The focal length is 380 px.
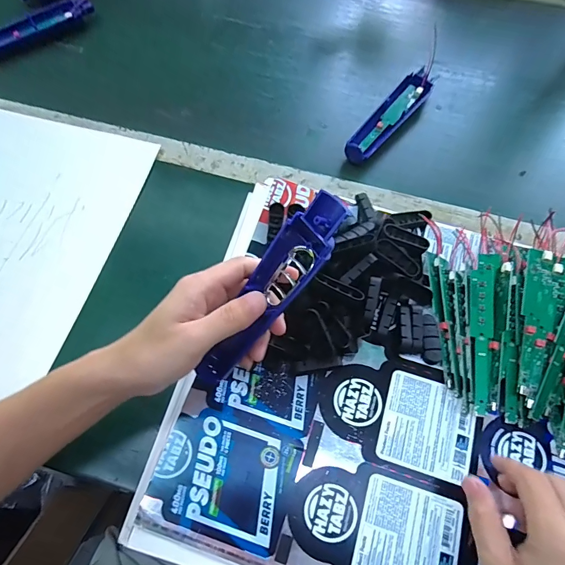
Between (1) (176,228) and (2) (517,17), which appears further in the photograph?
(2) (517,17)

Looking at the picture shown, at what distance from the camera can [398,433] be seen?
1.063 feet

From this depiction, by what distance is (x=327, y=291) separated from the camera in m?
0.364

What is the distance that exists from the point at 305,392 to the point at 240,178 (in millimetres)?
268

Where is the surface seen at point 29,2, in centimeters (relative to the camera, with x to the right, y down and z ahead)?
(-37.6, -40.8, 60.2)

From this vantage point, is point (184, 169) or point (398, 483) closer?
point (398, 483)

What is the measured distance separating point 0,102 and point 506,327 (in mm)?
657

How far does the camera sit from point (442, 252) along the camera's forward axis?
1.342 ft

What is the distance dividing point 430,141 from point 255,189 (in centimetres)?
24.6

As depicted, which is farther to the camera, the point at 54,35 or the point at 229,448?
the point at 54,35

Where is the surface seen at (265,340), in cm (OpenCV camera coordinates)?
(-1.4, 4.9, 30.0)

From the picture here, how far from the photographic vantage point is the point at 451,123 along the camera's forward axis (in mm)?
532

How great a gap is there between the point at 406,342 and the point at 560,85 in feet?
1.507

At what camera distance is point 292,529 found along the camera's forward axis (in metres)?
0.281

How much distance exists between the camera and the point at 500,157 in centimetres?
50.8

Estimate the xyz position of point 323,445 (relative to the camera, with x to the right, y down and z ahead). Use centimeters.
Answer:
(3.6, 14.4, 31.5)

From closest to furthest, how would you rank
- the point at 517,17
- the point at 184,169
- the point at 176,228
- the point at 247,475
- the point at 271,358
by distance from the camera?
1. the point at 247,475
2. the point at 271,358
3. the point at 176,228
4. the point at 184,169
5. the point at 517,17

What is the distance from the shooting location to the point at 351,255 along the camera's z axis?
1.213 ft

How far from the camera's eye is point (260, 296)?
265mm

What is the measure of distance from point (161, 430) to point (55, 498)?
15.89 inches

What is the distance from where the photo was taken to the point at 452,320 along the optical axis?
1.218 feet

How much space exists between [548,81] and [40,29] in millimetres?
702

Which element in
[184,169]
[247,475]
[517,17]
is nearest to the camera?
[247,475]
